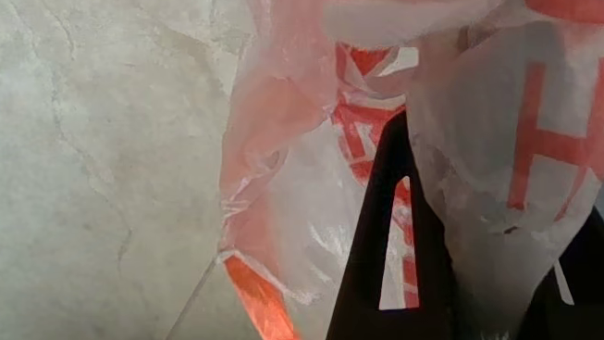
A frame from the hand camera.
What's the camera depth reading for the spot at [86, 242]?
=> Somewhere near 51.2cm.
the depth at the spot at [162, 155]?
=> Around 45.7cm.
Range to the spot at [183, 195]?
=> 47.7cm, roughly.
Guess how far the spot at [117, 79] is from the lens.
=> Estimated at 42.5cm.
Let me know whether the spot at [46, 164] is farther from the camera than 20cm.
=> yes
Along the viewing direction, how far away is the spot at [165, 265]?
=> The spot at [165, 265] sits about 52.0cm away.
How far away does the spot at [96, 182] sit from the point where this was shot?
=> That's 47.7cm.
